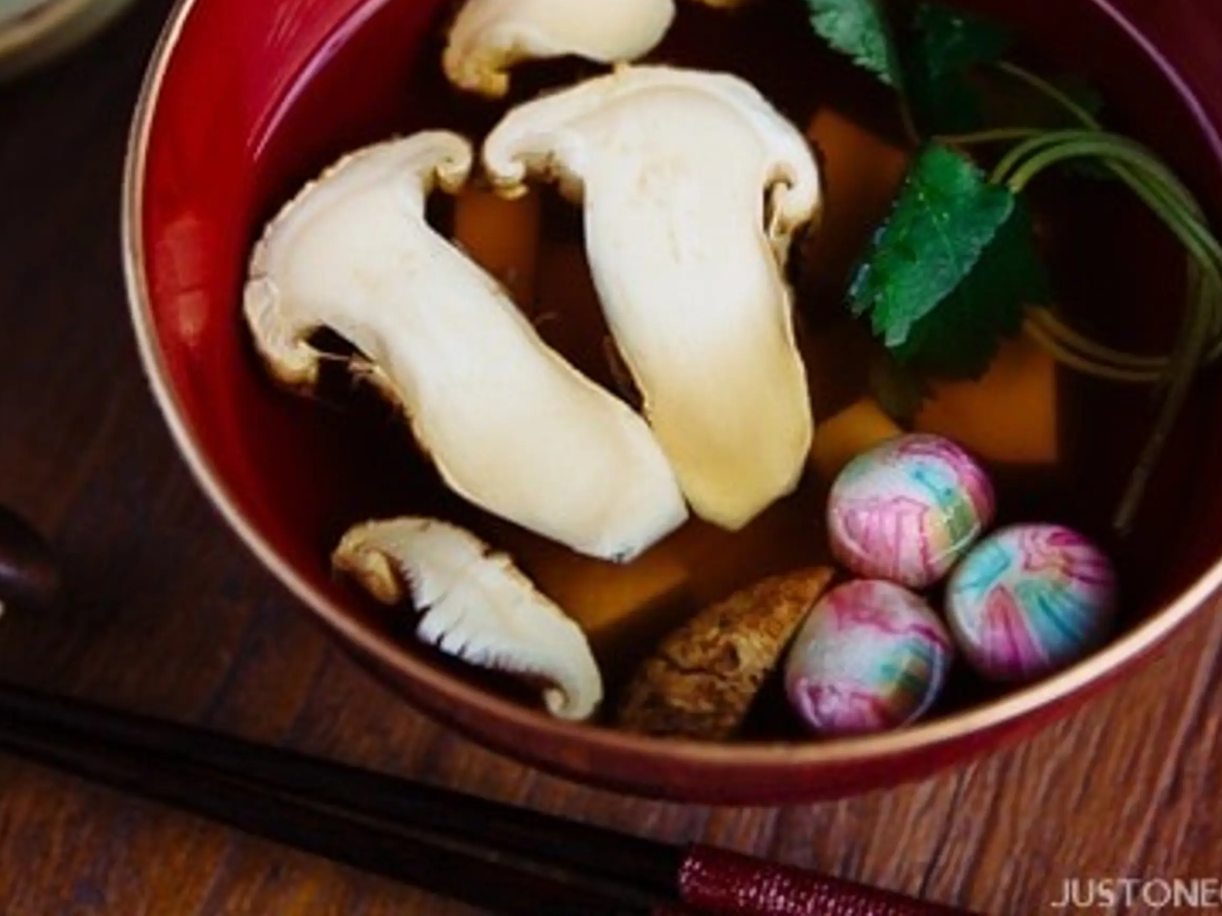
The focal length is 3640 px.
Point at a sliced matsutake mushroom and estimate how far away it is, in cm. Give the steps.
Location: (687, 263)
Edge pixels: (622, 68), (768, 499)
Size in the image = √((768 − 622)² + (499 − 68)²) = 455 px
Actual size ≈ 4.5 cm
Distance from the camera = focal length × actual size ÷ size in the image = 3640 × 4.5 ÷ 455 = 36.0 cm
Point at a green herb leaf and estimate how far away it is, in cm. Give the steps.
Location: (950, 267)
Edge pixels: (933, 373), (964, 155)
Size in the image = √((964 − 933)² + (373 − 155)²) = 220 px
Actual size ≈ 2.2 cm
Distance from the camera = focal length × actual size ÷ size in the image = 3640 × 2.2 ÷ 220 = 36.4 cm
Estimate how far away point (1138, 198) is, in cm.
37.2
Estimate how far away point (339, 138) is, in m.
0.381
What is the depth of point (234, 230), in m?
0.367
